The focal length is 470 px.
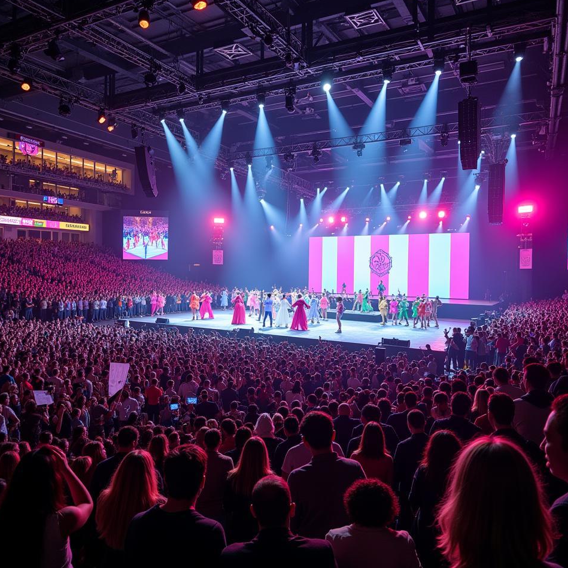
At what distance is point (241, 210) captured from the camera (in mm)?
31742

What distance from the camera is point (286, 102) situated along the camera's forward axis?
44.3 ft

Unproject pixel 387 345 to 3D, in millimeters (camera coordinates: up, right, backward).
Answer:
(-2013, 3410, -15362)

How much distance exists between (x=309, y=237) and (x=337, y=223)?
8.24 ft

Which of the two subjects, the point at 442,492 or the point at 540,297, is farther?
the point at 540,297

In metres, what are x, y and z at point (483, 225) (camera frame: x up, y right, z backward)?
(3.22, 11.06, -26.00)

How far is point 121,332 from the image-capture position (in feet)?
52.6

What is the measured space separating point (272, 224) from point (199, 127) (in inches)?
470

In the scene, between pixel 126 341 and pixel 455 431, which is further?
pixel 126 341

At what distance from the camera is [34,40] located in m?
11.0

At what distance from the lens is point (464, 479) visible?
52.4 inches

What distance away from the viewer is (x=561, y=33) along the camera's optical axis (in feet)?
32.8

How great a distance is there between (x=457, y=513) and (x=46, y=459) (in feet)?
5.69

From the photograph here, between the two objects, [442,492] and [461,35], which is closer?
[442,492]

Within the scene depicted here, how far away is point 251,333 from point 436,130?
10.4 meters

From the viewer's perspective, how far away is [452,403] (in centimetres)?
407

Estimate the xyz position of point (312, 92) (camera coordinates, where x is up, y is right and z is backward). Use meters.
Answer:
(7.17, 1.05, -17.56)

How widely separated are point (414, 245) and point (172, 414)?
76.0 ft

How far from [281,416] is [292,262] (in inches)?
1074

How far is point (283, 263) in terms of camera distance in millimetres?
32992

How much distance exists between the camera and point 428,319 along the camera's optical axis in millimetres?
22724

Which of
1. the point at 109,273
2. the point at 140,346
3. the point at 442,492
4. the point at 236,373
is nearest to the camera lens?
the point at 442,492

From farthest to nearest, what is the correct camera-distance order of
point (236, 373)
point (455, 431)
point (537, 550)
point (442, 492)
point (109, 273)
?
point (109, 273) > point (236, 373) > point (455, 431) > point (442, 492) > point (537, 550)
